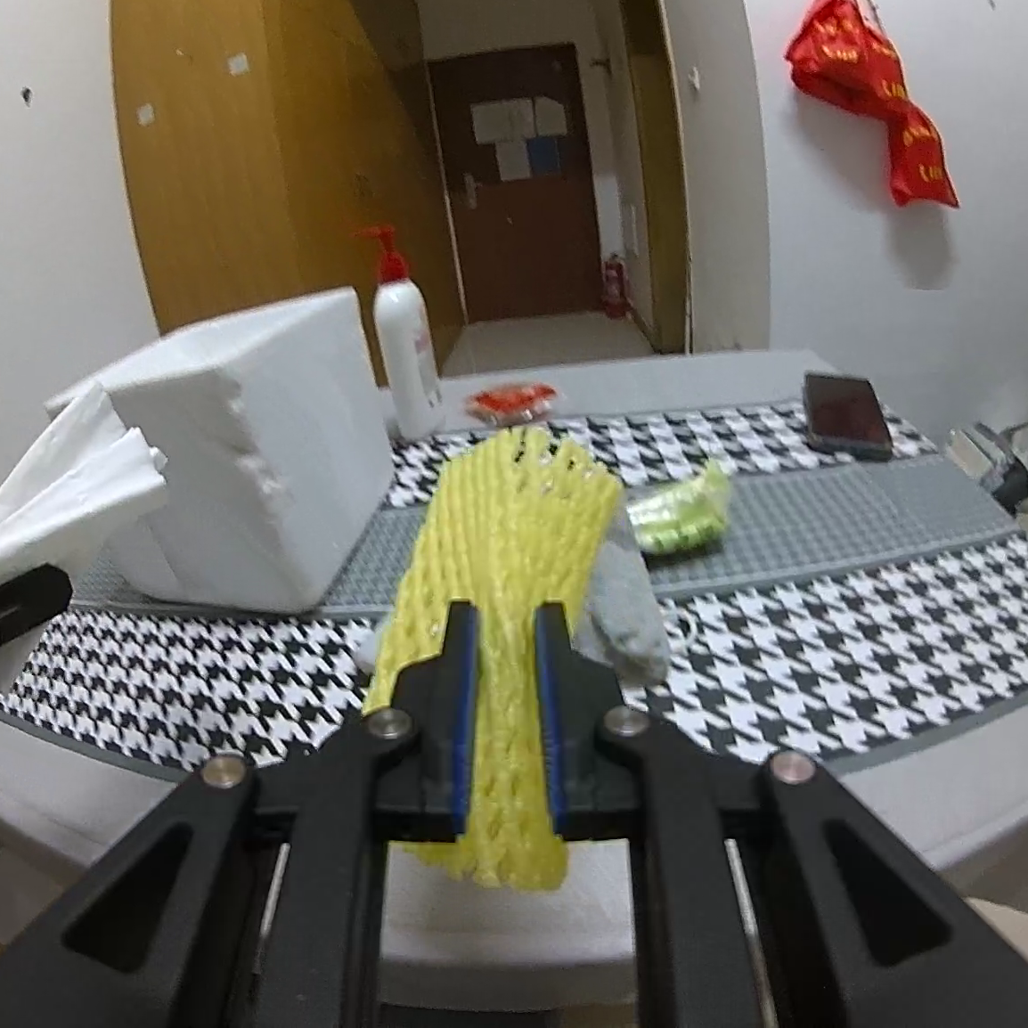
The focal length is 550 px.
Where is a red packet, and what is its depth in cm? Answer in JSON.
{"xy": [513, 403], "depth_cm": 50.4}
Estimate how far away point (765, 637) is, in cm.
24.9
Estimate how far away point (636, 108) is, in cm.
229.3
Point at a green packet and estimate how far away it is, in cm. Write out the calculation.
Pixel: (682, 517)
Edge pixels: (671, 482), (703, 548)
Span in pixels = sqrt((703 - 671)**2 + (548 - 482)**2) = 73 px
Actual span ~ 4.4 cm
Depth = focal length * actual span / span in pixels = 550 * 4.4 / 73 = 33.2 cm
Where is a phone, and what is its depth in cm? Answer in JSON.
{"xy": [847, 414], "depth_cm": 41.9}
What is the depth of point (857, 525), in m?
0.31
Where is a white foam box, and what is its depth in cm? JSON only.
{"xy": [255, 485], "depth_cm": 26.6}
